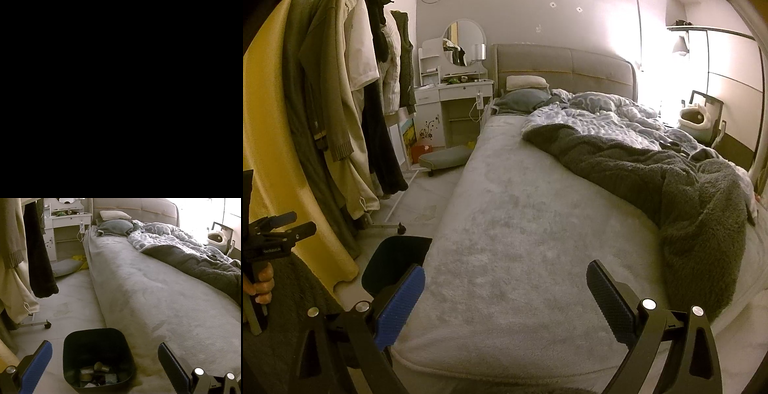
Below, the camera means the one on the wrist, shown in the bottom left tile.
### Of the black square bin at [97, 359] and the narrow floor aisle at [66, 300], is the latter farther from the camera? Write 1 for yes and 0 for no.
1

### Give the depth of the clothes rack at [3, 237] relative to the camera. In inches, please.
9.4 inches

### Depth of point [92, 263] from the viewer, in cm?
112.2 centimetres

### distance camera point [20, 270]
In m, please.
0.405 metres

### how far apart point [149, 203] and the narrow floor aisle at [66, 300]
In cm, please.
183.4 centimetres

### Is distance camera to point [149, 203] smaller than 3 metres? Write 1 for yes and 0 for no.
1

